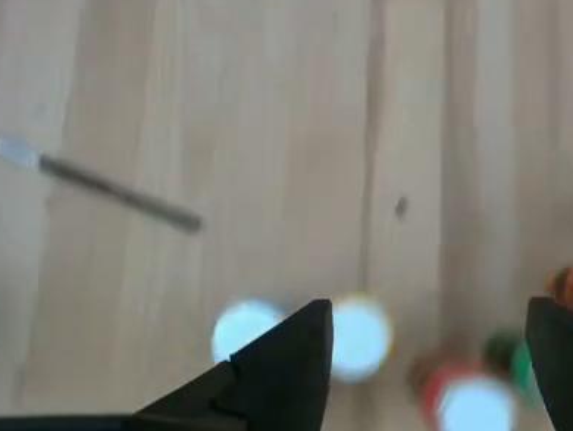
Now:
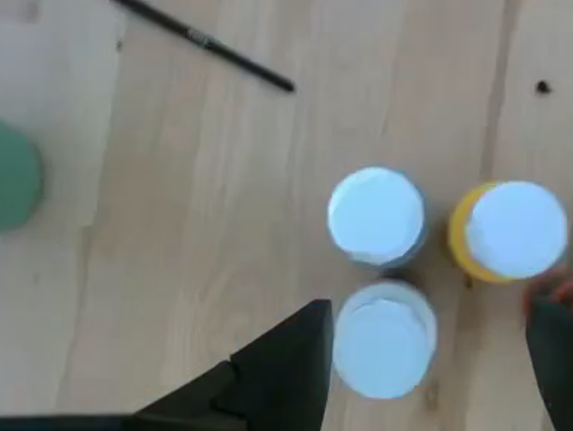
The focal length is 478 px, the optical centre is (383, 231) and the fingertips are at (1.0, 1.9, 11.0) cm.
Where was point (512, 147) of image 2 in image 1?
[382, 255]
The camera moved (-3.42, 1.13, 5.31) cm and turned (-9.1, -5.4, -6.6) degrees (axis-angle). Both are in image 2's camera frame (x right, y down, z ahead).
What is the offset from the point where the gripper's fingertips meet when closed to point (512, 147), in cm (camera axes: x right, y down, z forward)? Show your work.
In image 1: (382, 255)
Lens distortion: small
Corrected for the turn = (382, 255) rotated by (9.1, 5.4, 6.6) degrees = (429, 181)
Disparity in x = 429 − 512 = -83 px
Pixels from centre = 429 − 383 = 46 px
Depth = (focal length × move right − pixels from centre × move ahead) ÷ disparity = (478 × (-3.42) − 46 × 5.31) ÷ (-83) = (-1634.76 − 244.26) ÷ (-83) = -1879.02 ÷ (-83) = 22.6 cm
Right of the camera = (x − centre x) × depth ÷ focal length = (512 − 383) × 22.6 ÷ 478 = 6.1 cm
Down from the camera = (y − centre y) × depth ÷ focal length = (147 − 231) × 22.6 ÷ 478 = -4.0 cm
From the fingertips = (right, down, depth) − fingertips = (6.1, -4.0, 22.6) − (1.0, 1.9, 11.0) = (5.1, -5.9, 11.6) cm
Between the fingers? no
